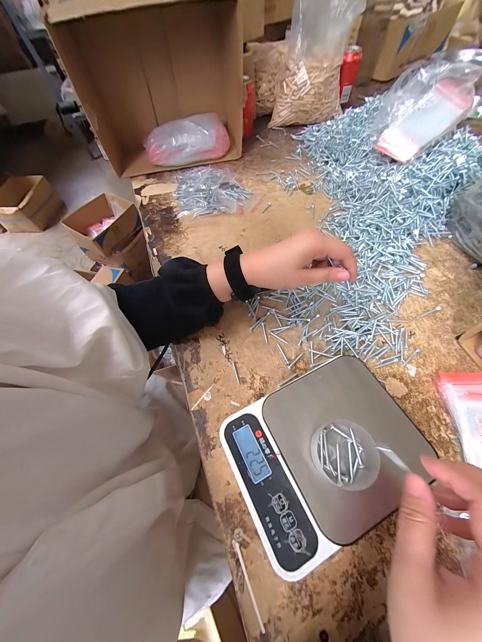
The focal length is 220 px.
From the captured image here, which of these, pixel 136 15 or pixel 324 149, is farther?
pixel 324 149

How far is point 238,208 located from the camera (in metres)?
0.466

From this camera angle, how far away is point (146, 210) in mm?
483

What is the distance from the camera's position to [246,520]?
0.739ft

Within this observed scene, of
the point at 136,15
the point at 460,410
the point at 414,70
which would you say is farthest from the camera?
the point at 414,70

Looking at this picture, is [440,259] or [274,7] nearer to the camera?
[440,259]

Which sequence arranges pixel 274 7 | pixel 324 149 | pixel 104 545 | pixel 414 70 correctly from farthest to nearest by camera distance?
pixel 274 7, pixel 324 149, pixel 414 70, pixel 104 545

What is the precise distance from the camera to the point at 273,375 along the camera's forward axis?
11.74 inches

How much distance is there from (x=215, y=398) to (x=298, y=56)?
89.5 cm

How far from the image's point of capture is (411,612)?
124 millimetres

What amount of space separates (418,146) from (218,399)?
581 millimetres

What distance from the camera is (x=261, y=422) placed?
0.825ft

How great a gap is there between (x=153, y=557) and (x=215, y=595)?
0.686 ft

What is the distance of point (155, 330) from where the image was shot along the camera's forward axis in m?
0.322

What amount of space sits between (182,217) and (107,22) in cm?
30.7

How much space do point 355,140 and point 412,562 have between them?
2.280 ft

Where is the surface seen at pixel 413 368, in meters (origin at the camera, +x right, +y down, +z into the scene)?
(0.233, 0.063, 0.295)

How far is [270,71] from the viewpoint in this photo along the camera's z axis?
656mm

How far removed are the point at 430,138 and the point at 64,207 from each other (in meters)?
2.291

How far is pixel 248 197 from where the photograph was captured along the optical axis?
48.7 centimetres

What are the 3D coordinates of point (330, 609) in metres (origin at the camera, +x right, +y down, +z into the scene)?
(0.079, 0.256, 0.194)

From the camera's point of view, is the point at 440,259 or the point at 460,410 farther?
the point at 440,259

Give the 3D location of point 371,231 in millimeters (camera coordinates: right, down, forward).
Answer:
(231, -158, 388)
